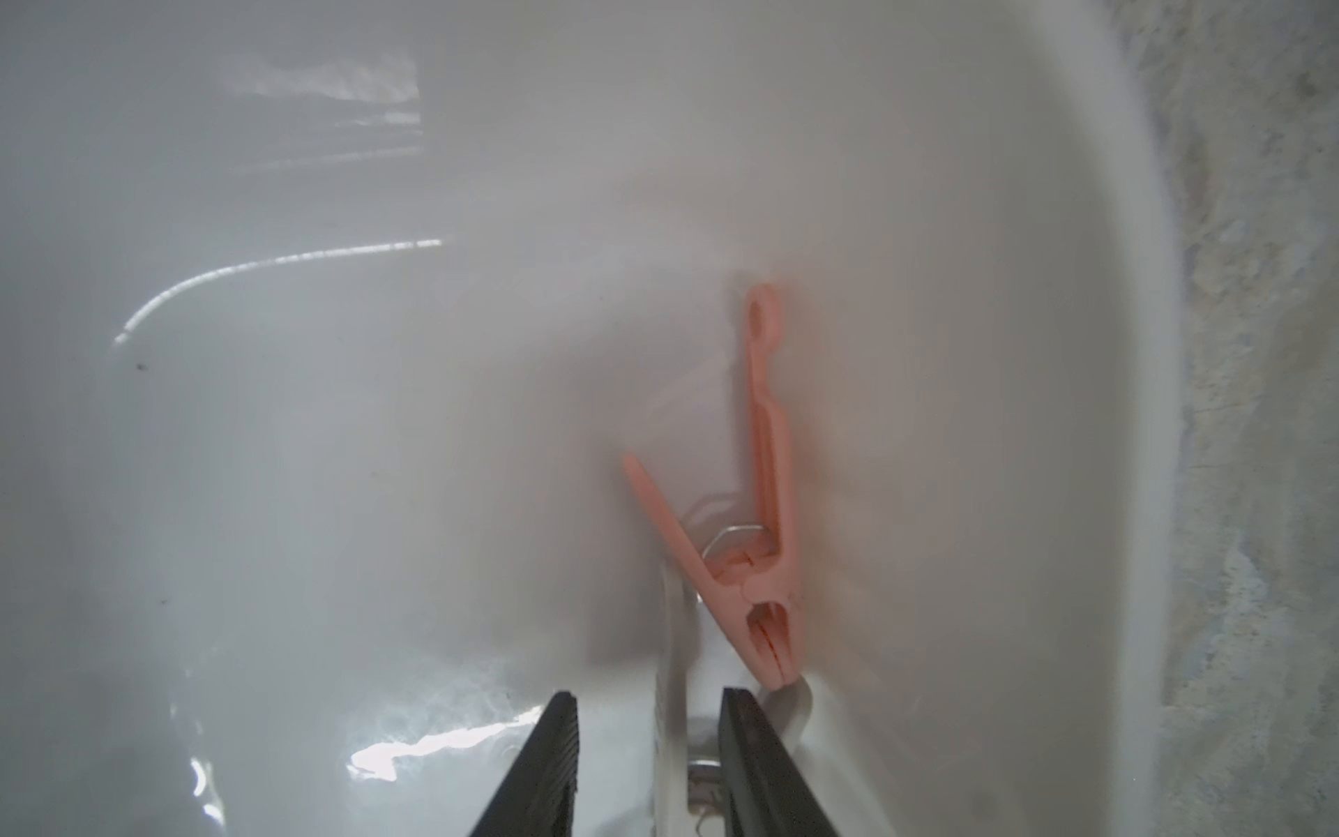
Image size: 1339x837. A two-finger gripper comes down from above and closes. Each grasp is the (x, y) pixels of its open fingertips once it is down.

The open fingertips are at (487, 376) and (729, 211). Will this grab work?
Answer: No

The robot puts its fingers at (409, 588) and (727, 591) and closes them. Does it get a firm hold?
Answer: No

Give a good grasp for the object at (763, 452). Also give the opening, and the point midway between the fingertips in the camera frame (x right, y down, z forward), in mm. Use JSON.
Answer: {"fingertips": [[649, 589], [822, 498]], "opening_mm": 43, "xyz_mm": [20, 21, 105]}

